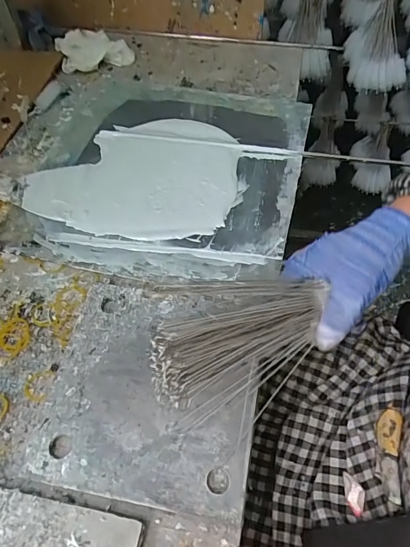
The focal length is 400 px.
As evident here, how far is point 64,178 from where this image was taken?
0.500 m

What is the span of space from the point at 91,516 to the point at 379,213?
0.342 m

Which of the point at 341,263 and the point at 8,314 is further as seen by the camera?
the point at 8,314

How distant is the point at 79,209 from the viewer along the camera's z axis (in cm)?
47.6

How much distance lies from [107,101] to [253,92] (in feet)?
0.726

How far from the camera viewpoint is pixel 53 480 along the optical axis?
0.331 metres

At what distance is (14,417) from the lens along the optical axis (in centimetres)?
36.3

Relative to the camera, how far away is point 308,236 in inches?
47.67

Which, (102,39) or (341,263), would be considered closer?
(341,263)

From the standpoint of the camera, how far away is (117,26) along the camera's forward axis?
0.685 meters

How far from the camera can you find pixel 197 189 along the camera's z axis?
0.495 meters

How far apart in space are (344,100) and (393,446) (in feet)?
4.243

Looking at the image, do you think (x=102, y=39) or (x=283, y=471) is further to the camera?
(x=102, y=39)

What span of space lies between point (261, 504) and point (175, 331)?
0.214 metres

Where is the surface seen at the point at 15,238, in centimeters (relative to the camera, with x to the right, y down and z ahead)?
(-22.1, -4.1, 46.2)

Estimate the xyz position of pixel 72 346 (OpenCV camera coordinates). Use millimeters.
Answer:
(-131, 72, 390)

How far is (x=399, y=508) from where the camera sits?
343mm

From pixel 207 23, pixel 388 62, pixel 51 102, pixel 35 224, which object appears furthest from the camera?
pixel 388 62

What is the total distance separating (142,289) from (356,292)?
21.9 cm

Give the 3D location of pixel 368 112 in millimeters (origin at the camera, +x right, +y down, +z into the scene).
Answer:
(544, -535, 1318)

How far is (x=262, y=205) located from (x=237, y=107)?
0.190 meters

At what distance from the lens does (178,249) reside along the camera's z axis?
0.451 m

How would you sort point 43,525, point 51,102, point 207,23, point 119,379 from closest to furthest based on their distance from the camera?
1. point 43,525
2. point 119,379
3. point 51,102
4. point 207,23
